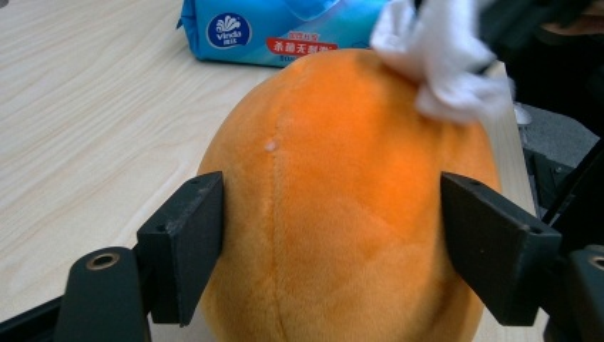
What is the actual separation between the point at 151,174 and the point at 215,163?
11.2 cm

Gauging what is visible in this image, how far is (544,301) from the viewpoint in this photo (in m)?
0.063

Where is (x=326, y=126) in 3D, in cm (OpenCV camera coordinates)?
(0.7, -1.2, 8.3)

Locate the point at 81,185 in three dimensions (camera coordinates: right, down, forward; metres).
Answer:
(-0.127, 0.008, 0.177)

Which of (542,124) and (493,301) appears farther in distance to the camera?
(542,124)

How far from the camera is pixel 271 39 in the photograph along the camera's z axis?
25.9 cm

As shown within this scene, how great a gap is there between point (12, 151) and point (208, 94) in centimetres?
12.8

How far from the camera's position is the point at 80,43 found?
0.894ft

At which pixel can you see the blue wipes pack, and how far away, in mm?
(285, 29), 255 mm

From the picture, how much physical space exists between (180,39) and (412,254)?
0.994ft

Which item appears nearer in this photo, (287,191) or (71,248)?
(287,191)

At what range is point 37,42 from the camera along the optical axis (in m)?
0.265

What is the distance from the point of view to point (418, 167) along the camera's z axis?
0.274ft

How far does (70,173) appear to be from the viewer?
0.596 ft

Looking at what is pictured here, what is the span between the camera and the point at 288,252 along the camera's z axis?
3.00 inches

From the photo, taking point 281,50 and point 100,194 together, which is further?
point 281,50

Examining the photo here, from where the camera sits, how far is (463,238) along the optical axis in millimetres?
79

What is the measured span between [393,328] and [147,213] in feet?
0.479
